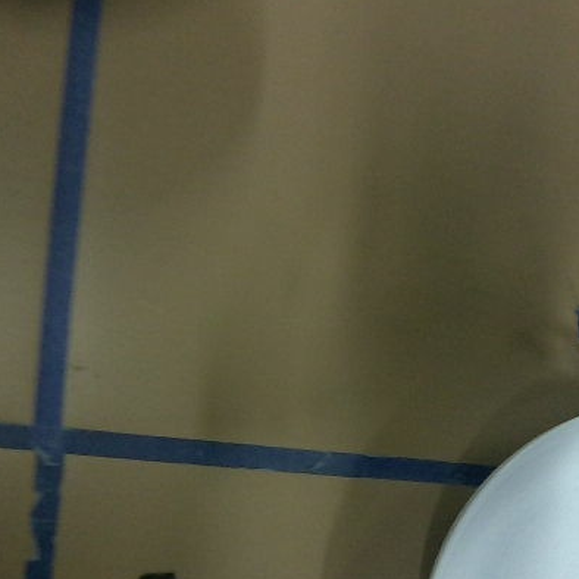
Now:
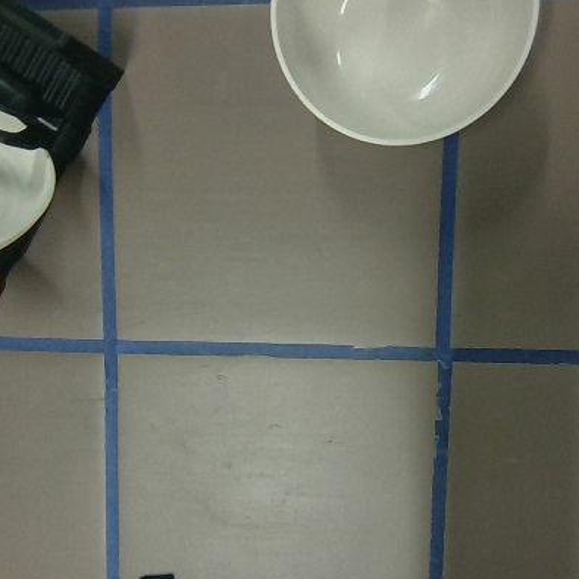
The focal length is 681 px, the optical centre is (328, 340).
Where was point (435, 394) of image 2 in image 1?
[29, 513]
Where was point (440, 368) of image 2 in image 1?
[40, 464]
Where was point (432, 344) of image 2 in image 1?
[27, 419]
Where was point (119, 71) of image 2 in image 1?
out of view
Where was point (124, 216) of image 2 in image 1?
out of view
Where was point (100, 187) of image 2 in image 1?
out of view
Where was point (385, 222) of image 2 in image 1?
out of view
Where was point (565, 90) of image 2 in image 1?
[306, 8]
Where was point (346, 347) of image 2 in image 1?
out of view
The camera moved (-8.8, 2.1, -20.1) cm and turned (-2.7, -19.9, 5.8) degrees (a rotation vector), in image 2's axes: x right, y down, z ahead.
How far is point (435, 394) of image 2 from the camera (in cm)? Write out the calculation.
Match in image 1: (29, 513)
Lens distortion: small
Corrected for the turn = (29, 513) rotated by (2.7, 19.9, -5.8) degrees = (299, 482)
Parallax in x = 299 - 435 = -136 px
Pixels from centre = 299 - 328 = -29 px
Depth = (focal length * move right - pixels from centre * move ahead) / parallax = (681 * (-8.8) - (-29) * (-20.1)) / (-136) = (-5992.8 - 582.9) / (-136) = -6575.7 / (-136) = 48.4 cm
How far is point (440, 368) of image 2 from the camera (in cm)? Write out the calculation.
Match in image 1: (40, 464)
Lens distortion: small
Corrected for the turn = (40, 464) rotated by (2.7, 19.9, -5.8) degrees = (304, 438)
Parallax in x = 304 - 440 = -136 px
Pixels from centre = 304 - 328 = -24 px
Depth = (focal length * move right - pixels from centre * move ahead) / parallax = (681 * (-8.8) - (-24) * (-20.1)) / (-136) = (-5992.8 - 482.4) / (-136) = -6475.2 / (-136) = 47.6 cm
